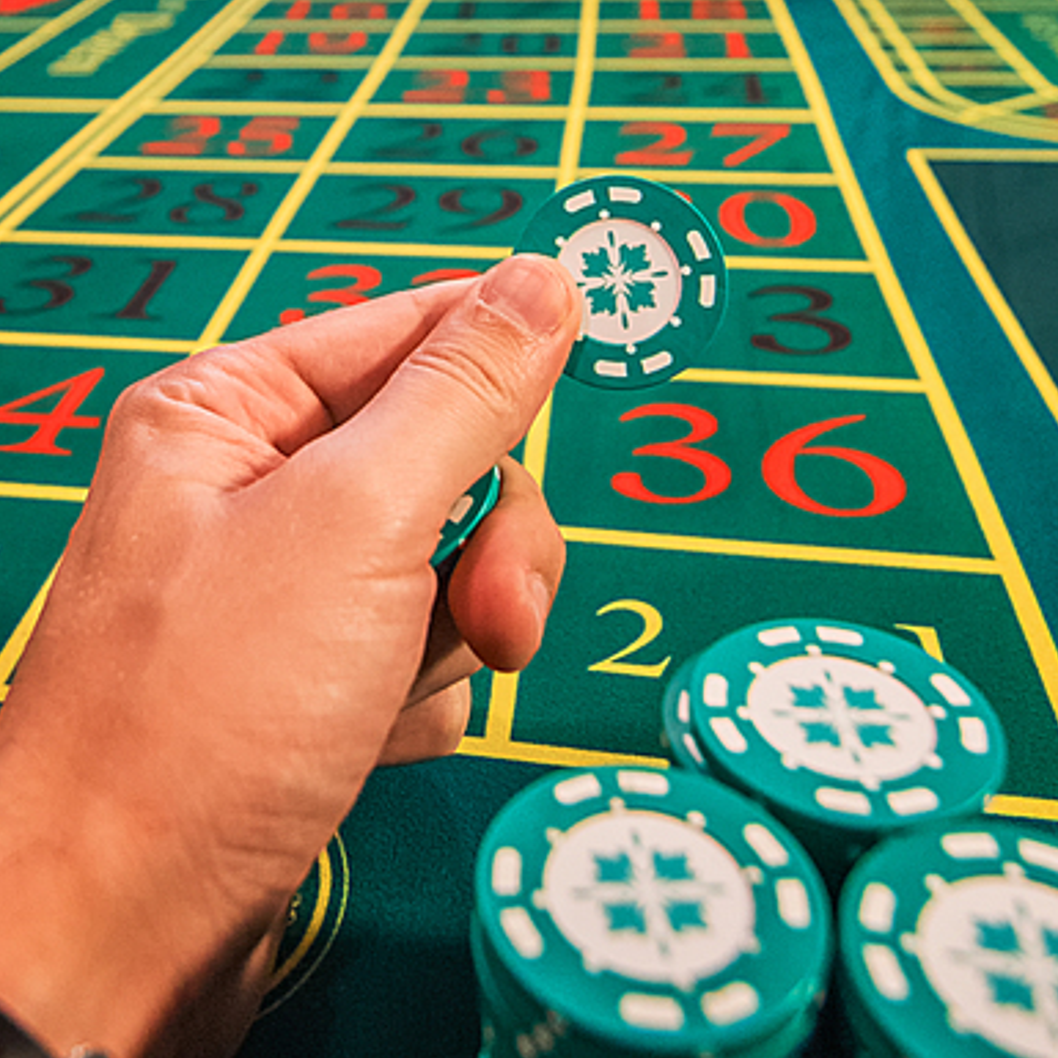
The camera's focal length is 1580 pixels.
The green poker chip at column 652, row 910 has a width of 0.039 metres.
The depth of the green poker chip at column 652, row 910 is 0.170 metres.
